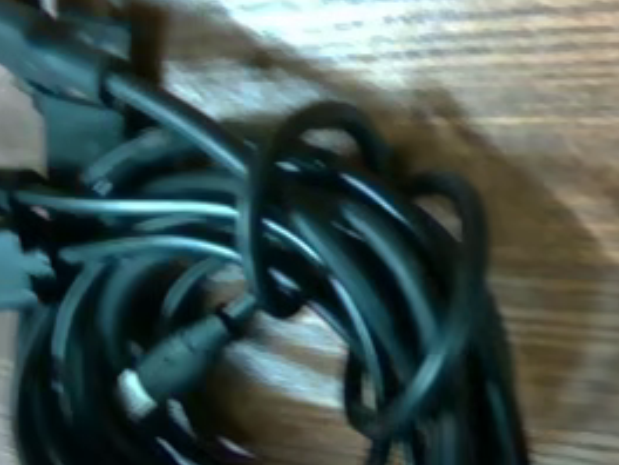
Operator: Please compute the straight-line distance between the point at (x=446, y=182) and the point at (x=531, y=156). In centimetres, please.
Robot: 1.2 centimetres
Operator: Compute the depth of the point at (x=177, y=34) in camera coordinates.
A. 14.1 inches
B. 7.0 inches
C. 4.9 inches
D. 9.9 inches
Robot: C
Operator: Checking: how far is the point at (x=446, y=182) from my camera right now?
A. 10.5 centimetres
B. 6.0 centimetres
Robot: A
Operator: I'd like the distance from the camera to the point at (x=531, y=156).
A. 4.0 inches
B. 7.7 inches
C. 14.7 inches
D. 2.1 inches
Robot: A
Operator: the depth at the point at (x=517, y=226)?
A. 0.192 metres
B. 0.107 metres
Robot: B
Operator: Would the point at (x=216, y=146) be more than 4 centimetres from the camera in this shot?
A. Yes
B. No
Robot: A
